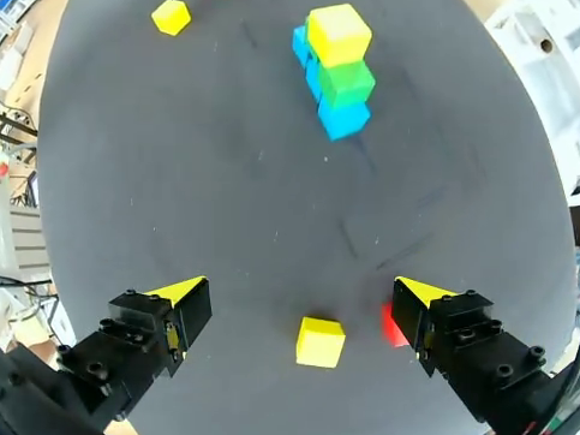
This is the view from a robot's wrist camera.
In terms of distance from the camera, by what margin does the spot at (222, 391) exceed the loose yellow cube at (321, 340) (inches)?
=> 1.2 inches
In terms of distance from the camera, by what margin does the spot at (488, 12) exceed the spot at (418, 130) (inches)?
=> 28.0 inches
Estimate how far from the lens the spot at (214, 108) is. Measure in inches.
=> 8.2 inches
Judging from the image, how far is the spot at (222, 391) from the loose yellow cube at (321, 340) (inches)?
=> 4.9 inches
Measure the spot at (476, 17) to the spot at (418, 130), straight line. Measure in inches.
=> 10.3 inches
